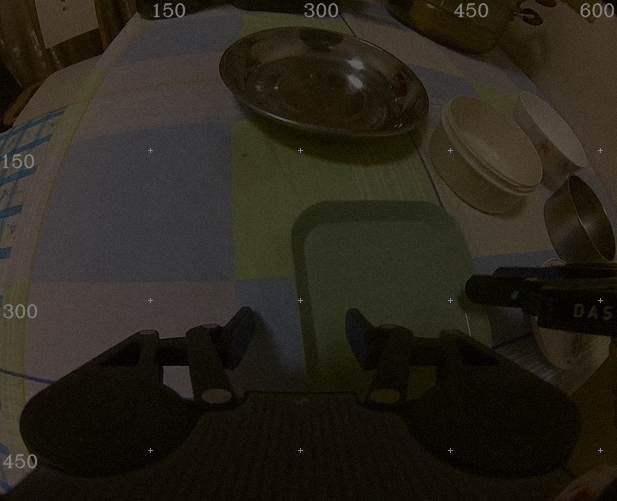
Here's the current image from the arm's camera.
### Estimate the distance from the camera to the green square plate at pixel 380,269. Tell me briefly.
Approximately 19.4 cm.

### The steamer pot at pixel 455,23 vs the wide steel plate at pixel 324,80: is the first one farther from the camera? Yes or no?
Yes

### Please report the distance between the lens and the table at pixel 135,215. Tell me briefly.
Around 19.0 cm.

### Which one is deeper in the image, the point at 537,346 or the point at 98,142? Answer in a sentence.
The point at 98,142 is further.

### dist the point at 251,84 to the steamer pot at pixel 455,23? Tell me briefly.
About 40.5 cm apart.

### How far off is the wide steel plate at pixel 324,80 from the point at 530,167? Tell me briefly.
Approximately 23.8 cm.

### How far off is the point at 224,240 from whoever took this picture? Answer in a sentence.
It's roughly 19.0 cm from the lens.

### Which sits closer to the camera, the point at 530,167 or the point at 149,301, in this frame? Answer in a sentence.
That would be the point at 149,301.

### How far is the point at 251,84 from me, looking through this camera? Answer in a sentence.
I'd say 24.6 cm.

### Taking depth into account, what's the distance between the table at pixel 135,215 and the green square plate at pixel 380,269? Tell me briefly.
Straight line: 18.4 cm.

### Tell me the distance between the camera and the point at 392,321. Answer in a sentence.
I'd say 17.9 cm.

